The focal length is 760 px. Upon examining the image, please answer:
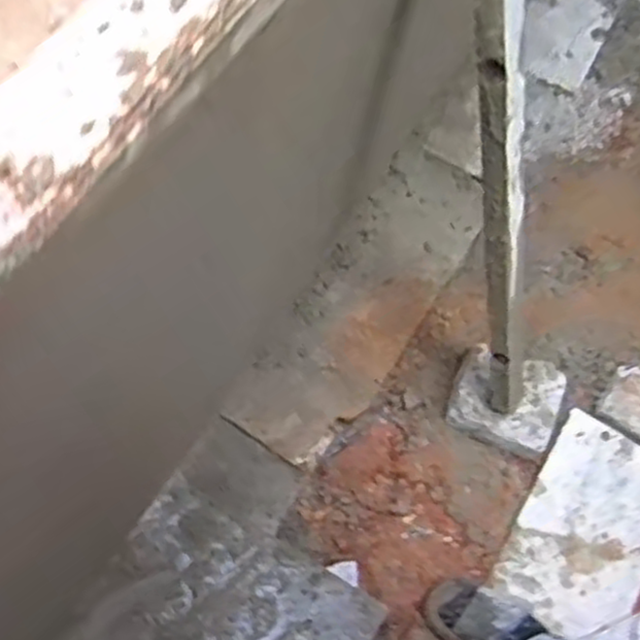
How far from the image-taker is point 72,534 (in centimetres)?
122.4

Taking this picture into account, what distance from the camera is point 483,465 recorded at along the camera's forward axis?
1543mm

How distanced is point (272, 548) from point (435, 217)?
86.8cm

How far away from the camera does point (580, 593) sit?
1469mm

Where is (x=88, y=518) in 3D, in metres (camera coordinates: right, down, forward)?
(-0.403, 0.346, 1.251)

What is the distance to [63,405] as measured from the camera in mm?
1288

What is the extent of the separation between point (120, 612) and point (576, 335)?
1.154 metres

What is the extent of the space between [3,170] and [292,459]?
1045 millimetres

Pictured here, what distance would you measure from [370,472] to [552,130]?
1.020 meters

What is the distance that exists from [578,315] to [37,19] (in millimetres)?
1583

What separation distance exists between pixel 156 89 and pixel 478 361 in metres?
1.119

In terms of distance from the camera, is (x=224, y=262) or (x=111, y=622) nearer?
(x=111, y=622)

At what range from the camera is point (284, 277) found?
5.288ft

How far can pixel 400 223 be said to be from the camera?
5.825ft

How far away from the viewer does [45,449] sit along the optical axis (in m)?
1.247

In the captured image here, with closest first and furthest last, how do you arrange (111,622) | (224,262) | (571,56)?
(111,622), (224,262), (571,56)

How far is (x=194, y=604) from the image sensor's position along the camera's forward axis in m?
1.242

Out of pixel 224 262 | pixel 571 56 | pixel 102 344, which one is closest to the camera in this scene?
pixel 102 344

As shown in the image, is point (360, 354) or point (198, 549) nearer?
point (198, 549)

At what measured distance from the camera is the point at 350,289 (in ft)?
5.493

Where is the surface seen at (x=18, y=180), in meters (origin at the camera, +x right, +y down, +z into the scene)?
(-0.202, -0.092, 0.493)

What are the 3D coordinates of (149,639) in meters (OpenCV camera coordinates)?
(-0.283, 0.534, 1.197)
